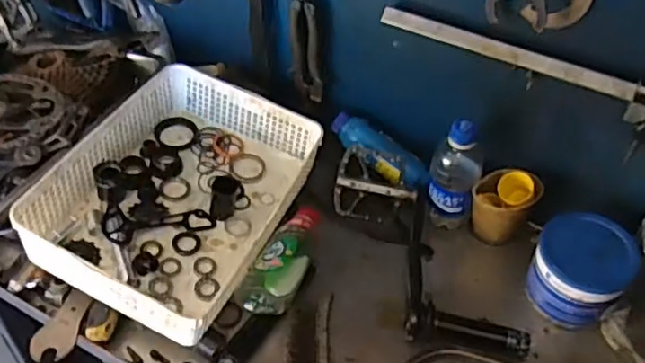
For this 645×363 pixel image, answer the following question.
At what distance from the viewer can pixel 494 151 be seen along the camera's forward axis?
743 mm

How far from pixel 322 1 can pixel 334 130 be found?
0.17 metres

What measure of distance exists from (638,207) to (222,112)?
1.808ft

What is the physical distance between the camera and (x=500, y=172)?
0.75 metres

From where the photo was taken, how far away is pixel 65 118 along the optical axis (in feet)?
2.62

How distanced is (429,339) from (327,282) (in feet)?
0.49

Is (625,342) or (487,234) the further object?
(487,234)

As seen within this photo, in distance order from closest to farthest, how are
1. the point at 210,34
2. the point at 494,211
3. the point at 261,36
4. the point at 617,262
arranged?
1. the point at 617,262
2. the point at 494,211
3. the point at 261,36
4. the point at 210,34

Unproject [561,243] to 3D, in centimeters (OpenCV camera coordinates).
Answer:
(26.3, 6.8, 68.1)

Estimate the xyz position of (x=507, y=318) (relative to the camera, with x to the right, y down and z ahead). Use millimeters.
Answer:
(221, 164, 742)

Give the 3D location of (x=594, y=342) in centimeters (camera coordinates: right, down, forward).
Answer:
(31.1, 18.5, 71.0)

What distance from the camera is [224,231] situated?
780 millimetres

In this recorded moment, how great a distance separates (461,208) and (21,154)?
545mm

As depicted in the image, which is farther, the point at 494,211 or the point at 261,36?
the point at 261,36

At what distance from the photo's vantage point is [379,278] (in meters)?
0.78

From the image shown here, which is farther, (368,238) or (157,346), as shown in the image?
(368,238)

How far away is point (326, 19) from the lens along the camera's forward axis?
2.560 feet

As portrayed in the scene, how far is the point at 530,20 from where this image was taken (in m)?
0.63

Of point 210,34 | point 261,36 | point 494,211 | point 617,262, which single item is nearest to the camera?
point 617,262

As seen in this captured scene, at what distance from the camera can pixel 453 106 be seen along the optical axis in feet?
2.43

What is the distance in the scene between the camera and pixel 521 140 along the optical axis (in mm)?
728

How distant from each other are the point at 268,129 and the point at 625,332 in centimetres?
51.3

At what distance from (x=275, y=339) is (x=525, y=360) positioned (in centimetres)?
28.0
